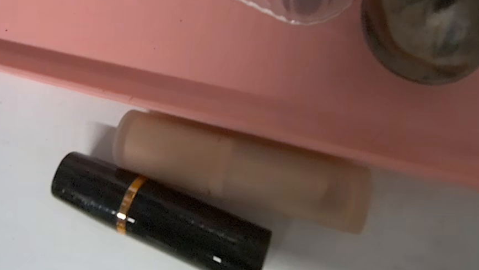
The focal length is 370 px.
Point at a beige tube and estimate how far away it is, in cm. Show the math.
Pixel: (266, 174)
Opposite edges: (115, 137), (369, 202)
Apparent span = sqrt((369 - 115)^2 + (202 - 137)^2) = 262 px
Real span ≈ 8.6 cm
Distance from the camera = focal length * real span / apparent span = 370 * 8.6 / 262 = 12.1 cm
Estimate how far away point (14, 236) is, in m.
0.156
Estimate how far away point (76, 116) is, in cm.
15.5
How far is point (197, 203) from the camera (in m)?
0.126
